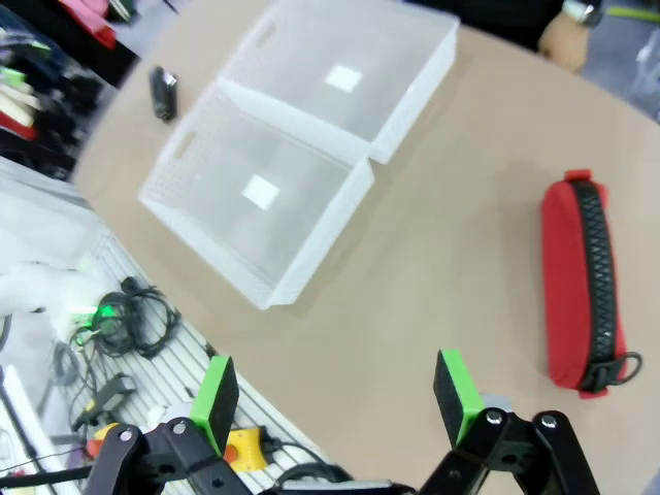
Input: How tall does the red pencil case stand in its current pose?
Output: 101 mm.
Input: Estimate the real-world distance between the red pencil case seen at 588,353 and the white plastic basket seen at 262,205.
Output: 434 mm.
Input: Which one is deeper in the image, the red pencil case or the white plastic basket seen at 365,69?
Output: The white plastic basket.
